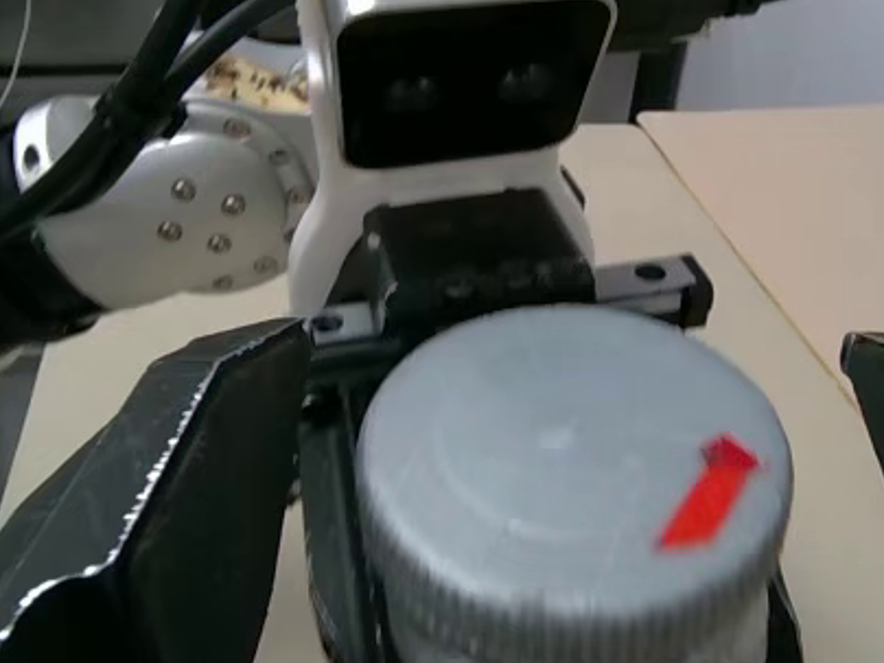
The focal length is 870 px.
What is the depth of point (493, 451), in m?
0.090
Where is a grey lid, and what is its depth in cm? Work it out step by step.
Position in the image: (532, 447)
Edges: (359, 490), (791, 490)
Apparent span = 791 - 359 = 432 px
Physical span ≈ 4.4 cm
Distance from the camera = focal length × physical span / apparent span = 870 × 4.4 / 432 = 8.9 cm
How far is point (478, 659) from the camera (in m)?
0.078
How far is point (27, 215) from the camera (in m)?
0.165
